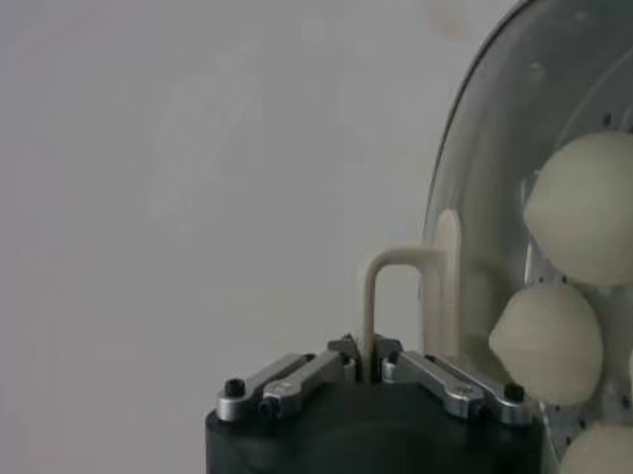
Query: At what distance from the camera does the spot at x=99, y=22 appear in centimetres? Tell me briefly.
Result: The spot at x=99, y=22 appears at a camera distance of 54.1 cm.
Query: the camera and the spot at x=585, y=320 more than 37 cm apart?
Result: No.
Query: What is the Euclidean distance between the spot at x=99, y=22 and the spot at x=66, y=89 in centimetres? Tell me briefly.
Result: The Euclidean distance from the spot at x=99, y=22 to the spot at x=66, y=89 measures 9.3 cm.
